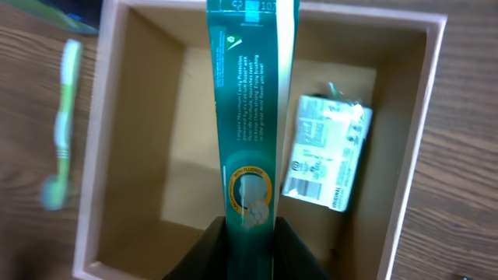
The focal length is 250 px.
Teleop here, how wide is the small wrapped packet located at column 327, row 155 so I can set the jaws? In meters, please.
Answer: 0.053m
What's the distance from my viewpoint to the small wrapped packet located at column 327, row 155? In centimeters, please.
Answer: 19.9cm
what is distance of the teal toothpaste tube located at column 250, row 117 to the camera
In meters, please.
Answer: 0.071m
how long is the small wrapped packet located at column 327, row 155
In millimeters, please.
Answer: 84mm
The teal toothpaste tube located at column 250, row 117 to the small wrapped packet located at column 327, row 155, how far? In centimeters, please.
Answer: 14.3cm
